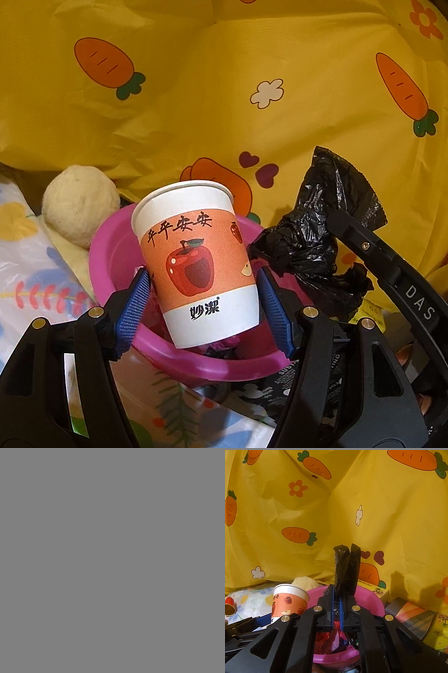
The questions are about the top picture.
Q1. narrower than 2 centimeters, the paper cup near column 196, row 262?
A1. No

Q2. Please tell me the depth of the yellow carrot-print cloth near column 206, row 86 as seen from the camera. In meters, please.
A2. ~0.366 meters

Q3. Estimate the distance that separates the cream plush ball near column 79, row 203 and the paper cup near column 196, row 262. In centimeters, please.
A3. ~25.2 centimeters

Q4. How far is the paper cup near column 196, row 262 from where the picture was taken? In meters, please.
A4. ~0.094 meters

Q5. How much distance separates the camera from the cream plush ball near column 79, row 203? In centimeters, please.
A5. ~26.8 centimeters

